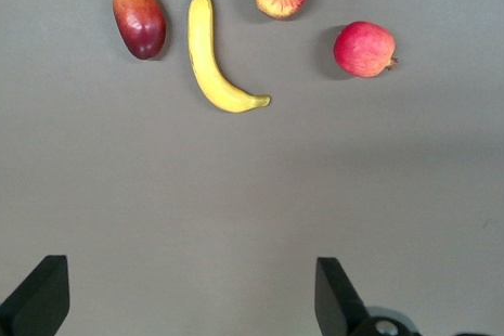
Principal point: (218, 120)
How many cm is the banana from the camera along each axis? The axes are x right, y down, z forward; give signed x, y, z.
(1.2, -3.8, 61.6)
